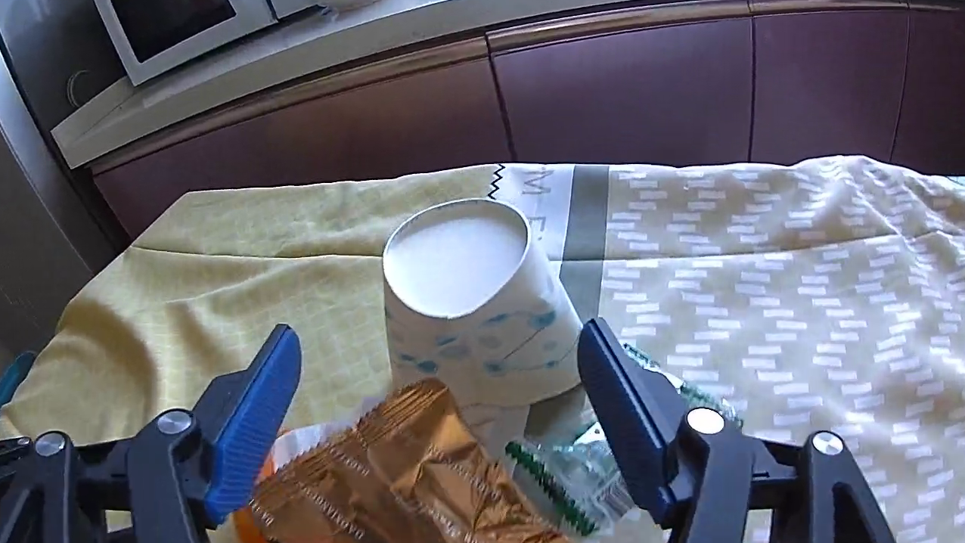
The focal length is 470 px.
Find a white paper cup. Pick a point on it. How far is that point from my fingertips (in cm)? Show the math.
Where the fingertips would meet: pixel (440, 341), depth ~ 12.9 cm
White paper cup: pixel (477, 311), depth ~ 13.7 cm
Ahead = object depth - fingertip depth = 13.7 - 12.9 = 0.8 cm
Right of the fingertips ~ 1.1 cm
Down from the fingertips ~ -0.7 cm
Total distance = sqrt(ahead**2 + right**2 + down**2) = sqrt(0.8**2 + 1.1**2 + (-0.7)**2) = 1.5 cm
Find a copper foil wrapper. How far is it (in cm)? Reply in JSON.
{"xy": [401, 513], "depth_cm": 12.4}
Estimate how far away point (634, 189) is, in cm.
25.3
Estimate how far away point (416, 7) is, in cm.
49.3
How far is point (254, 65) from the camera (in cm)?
53.8
